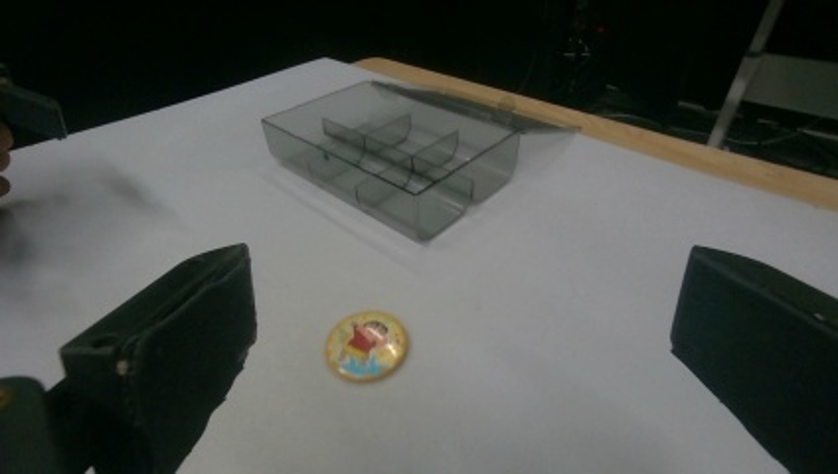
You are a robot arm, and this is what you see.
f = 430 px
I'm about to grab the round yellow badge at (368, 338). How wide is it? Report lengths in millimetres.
43 millimetres.
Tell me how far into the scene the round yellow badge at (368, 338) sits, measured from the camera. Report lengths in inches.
9.2 inches.
